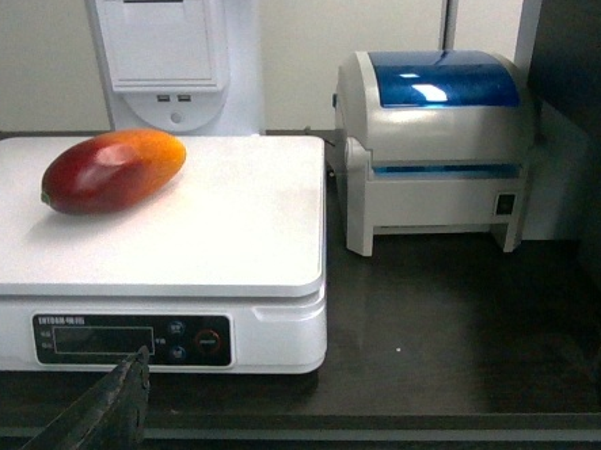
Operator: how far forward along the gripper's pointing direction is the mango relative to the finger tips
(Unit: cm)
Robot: 29.7 cm.
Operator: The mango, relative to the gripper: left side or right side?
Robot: Left.
